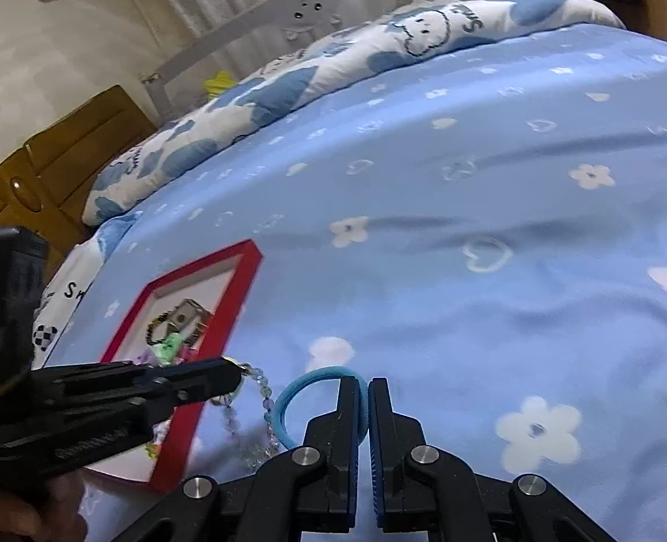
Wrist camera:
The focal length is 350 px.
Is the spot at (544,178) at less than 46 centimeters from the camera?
yes

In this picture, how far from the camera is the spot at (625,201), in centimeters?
20.4 centimeters

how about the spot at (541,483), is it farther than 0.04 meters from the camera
yes

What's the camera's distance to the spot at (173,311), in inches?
14.2 inches

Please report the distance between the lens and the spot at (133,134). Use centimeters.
147.7 centimeters

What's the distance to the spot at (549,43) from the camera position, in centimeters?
59.4 centimeters

